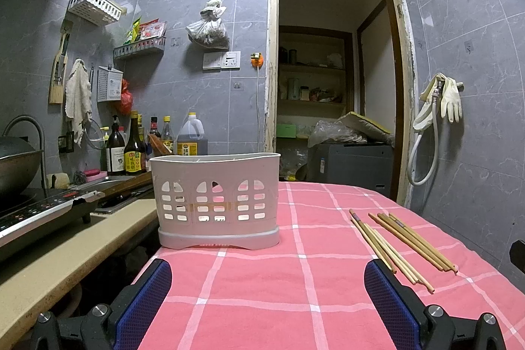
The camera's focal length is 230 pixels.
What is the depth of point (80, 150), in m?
0.703
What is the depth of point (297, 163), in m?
2.236
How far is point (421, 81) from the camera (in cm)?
87.7
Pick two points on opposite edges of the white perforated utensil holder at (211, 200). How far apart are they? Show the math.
True span: about 17.4 cm
Edges: (156, 204), (277, 200)
Span in the image = sqrt((277 - 156)^2 + (204 - 200)^2) = 121 px
